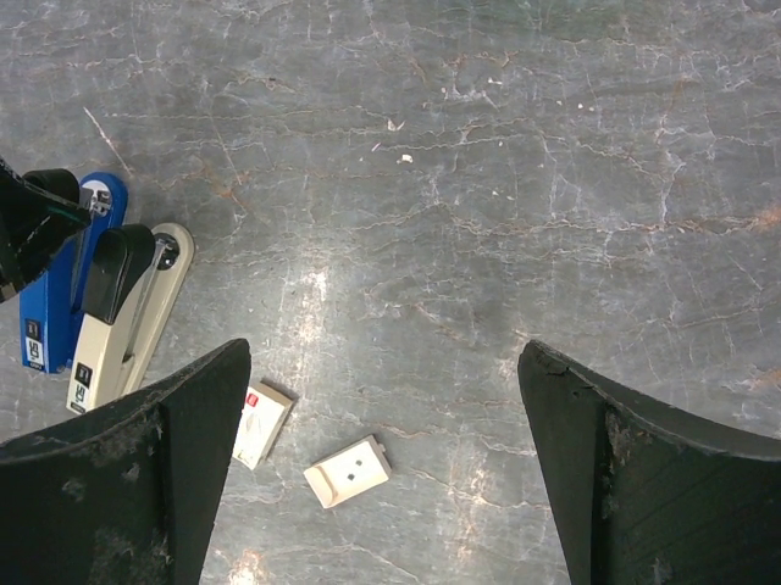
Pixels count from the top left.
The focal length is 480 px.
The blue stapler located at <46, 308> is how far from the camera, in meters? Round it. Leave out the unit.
0.32
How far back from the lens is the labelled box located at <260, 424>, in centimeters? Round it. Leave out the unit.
33
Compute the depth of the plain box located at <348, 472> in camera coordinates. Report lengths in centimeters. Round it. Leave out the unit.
34
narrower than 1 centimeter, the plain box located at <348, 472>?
No.
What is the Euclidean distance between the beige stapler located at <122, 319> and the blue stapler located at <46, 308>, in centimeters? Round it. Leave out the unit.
5
